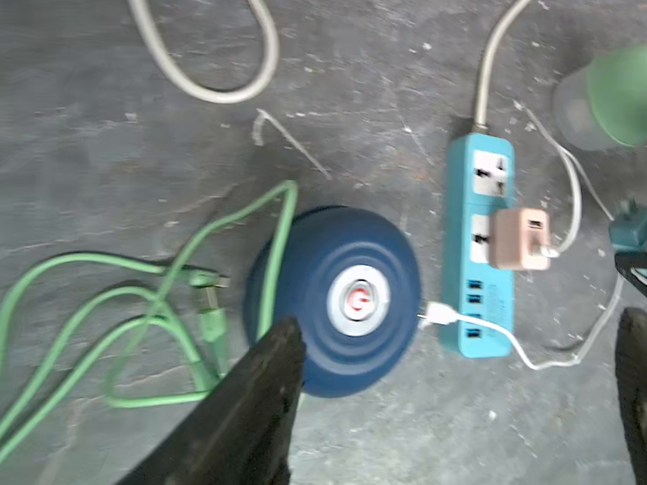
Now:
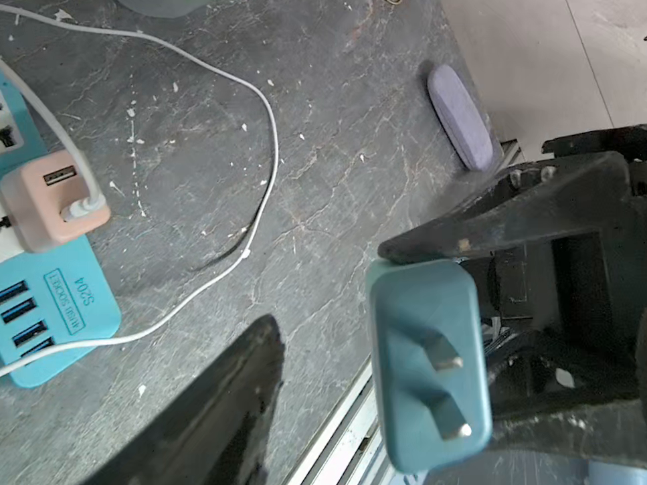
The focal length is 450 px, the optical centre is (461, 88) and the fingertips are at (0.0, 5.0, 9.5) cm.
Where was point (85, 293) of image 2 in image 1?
[501, 312]
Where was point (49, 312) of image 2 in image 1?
[484, 311]
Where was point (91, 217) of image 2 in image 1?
[543, 260]
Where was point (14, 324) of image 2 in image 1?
[469, 306]
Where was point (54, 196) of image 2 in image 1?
[528, 235]
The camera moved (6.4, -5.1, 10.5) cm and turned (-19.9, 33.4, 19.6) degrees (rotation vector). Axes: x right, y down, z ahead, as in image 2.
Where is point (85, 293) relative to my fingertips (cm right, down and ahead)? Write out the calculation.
Match in image 1: (501, 312)
Lens distortion: small
With the camera's turn undone = (501, 312) rotated by (19.9, -33.4, -19.6) degrees = (282, 169)
Parallax in x = 282 - 85 = 197 px
Pixels from centre = 282 - 461 = -179 px
Depth = (focal length · move right - pixels from centre · move ahead) / parallax = (450 · 6.4 - (-179) · 10.5) / 197 = (2880 - (-1879.5)) / 197 = 4759.5 / 197 = 24.2 cm
Right of the camera ≈ -20.3 cm
Down from the camera ≈ 10.4 cm
Offset = (right, down, depth) - fingertips = (-20.3, 10.4, 24.2) - (0.0, 5.0, 9.5) = (-20.3, 5.4, 14.7) cm
Between the fingers? no
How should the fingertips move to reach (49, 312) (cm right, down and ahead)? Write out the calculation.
Match in image 1: (484, 311)
Lens distortion: small
With the camera's turn undone = (484, 311) rotated by (19.9, -33.4, -19.6) degrees = (265, 177)
Parallax in x = 265 - 49 = 216 px
Pixels from centre = 265 - 461 = -196 px
Depth = (focal length · move right - pixels from centre · move ahead) / parallax = (450 · 6.4 - (-196) · 10.5) / 216 = (2880 - (-2058)) / 216 = 4938 / 216 = 22.9 cm
Right of the camera ≈ -21.1 cm
Down from the camera ≈ 10.7 cm
Offset = (right, down, depth) - fingertips = (-21.1, 10.7, 22.9) - (0.0, 5.0, 9.5) = (-21.1, 5.7, 13.4) cm
Between the fingers? no
